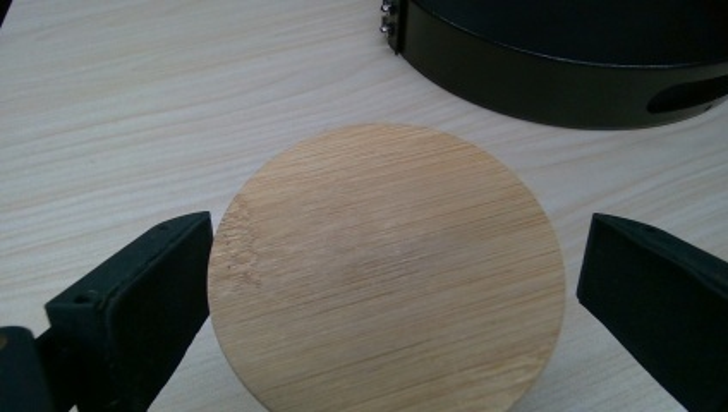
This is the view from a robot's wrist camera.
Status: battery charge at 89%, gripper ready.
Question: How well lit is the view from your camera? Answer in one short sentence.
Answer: The view is rather dim, with the dark objects showing little detail.

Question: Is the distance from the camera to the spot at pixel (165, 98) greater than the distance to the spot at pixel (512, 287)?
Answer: yes

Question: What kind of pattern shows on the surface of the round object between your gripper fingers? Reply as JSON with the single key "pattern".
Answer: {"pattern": "wood grain"}

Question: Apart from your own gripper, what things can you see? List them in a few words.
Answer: Round wooden disc, dark curved-sided object, pale wood-grain surface

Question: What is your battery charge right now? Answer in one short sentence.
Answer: My battery charge is at 89%.

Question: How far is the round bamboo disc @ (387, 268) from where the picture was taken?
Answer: 74 mm

